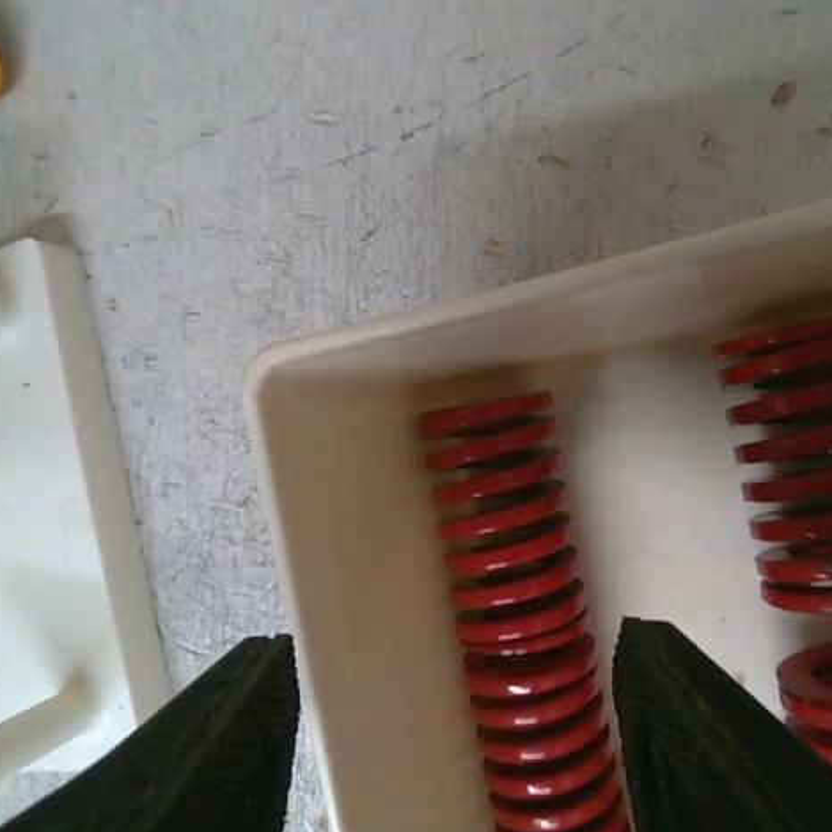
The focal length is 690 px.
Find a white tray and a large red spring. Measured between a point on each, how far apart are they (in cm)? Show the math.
White tray: pixel (389, 628), depth ≈ 12.8 cm
Large red spring: pixel (550, 767), depth ≈ 13.9 cm
Gap in the image plane ≈ 4.5 cm
Depth gap = 13.9 - 12.8 = 1.1 cm
Straight-line distance = sqrt(gap in the image plane^2 + depth gap^2) = sqrt(4.5^2 + 1.1^2) = 4.6 cm
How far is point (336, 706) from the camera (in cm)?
11.1
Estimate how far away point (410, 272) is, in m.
0.171
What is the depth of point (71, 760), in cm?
20.2
